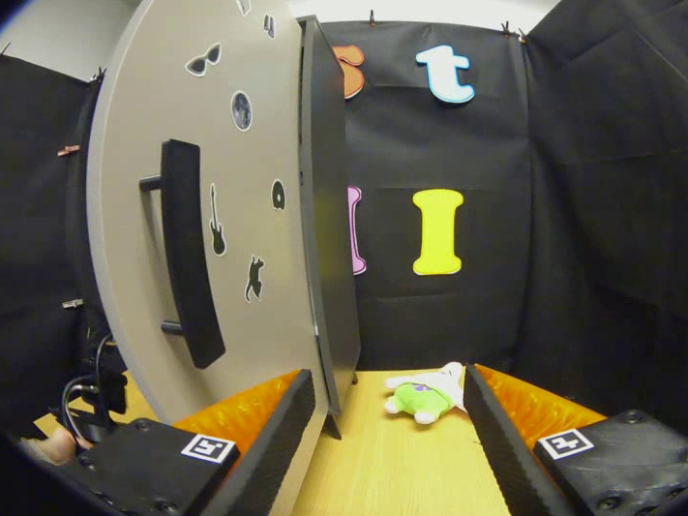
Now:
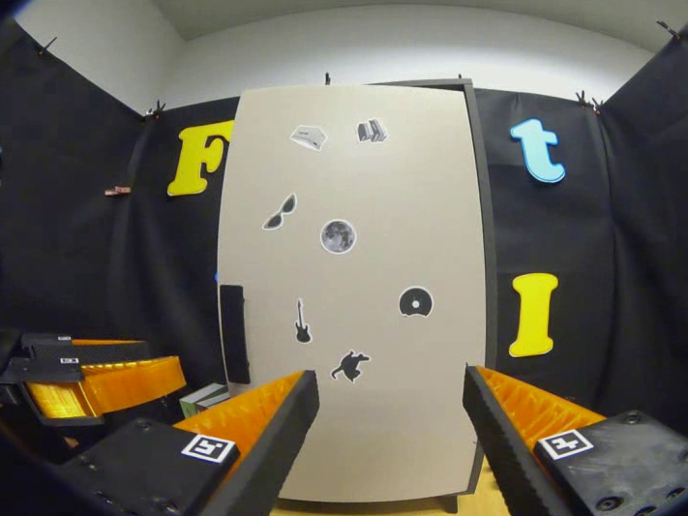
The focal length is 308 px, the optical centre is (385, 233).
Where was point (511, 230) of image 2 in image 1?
[413, 146]
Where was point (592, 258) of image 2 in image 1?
[506, 177]
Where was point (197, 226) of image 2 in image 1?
hidden
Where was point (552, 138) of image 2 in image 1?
[462, 63]
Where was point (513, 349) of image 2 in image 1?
[417, 267]
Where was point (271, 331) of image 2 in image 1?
hidden
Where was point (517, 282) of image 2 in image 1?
[417, 197]
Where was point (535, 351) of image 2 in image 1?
[442, 271]
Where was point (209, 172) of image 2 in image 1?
hidden
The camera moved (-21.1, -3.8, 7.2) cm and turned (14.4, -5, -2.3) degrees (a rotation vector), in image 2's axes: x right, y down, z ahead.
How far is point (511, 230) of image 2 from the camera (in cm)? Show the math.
In image 1: (413, 146)
Lens distortion: too large to triangulate
Estimated depth ≈ 88.3 cm
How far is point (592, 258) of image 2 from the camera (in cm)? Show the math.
In image 1: (506, 177)
Lens distortion: too large to triangulate
Estimated depth ≈ 85.9 cm
